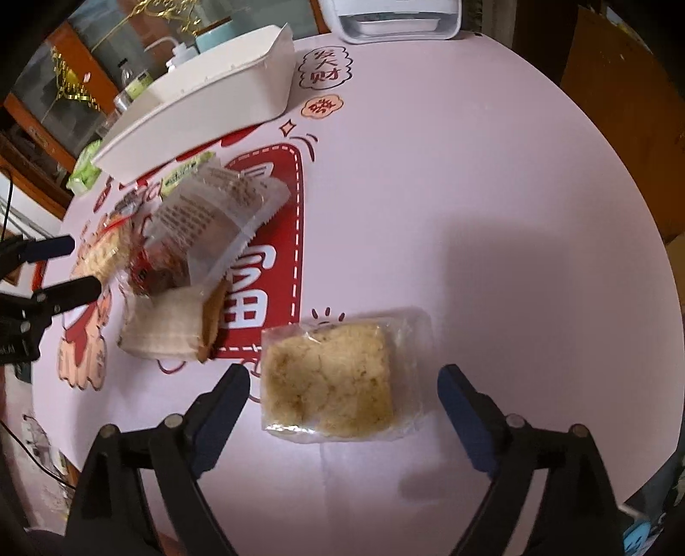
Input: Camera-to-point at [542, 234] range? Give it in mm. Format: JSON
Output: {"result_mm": 159}
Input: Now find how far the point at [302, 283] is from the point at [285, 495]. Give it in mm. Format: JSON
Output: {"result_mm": 149}
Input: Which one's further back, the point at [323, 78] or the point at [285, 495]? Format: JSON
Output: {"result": "point at [323, 78]"}
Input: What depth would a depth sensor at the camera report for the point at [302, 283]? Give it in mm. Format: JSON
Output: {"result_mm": 178}
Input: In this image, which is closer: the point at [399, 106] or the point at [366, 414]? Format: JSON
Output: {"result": "point at [366, 414]"}
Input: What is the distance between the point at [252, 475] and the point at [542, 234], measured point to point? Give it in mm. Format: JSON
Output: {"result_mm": 280}
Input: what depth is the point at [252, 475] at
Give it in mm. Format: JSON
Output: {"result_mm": 140}
